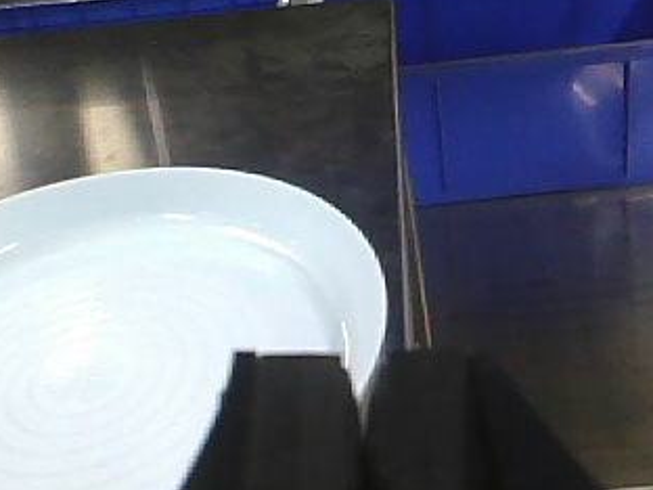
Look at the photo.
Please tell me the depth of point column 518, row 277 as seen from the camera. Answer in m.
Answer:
I'd estimate 1.034 metres.
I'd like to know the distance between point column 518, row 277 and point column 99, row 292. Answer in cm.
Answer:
Roughly 73.0 centimetres.
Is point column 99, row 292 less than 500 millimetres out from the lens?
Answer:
yes
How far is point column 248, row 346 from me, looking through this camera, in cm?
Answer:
The depth is 32.1 centimetres.
